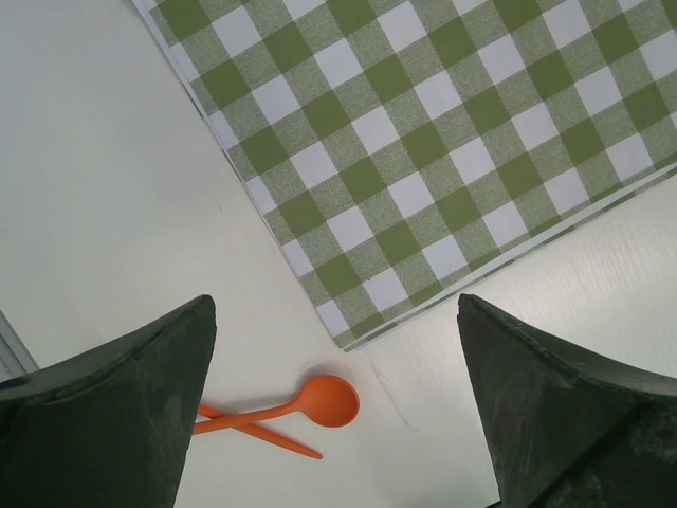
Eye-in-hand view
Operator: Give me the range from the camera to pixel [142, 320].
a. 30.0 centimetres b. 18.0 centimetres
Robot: a
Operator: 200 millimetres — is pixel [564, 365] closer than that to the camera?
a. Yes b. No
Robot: a
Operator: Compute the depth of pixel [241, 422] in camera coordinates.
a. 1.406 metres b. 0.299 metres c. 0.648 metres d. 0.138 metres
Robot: b
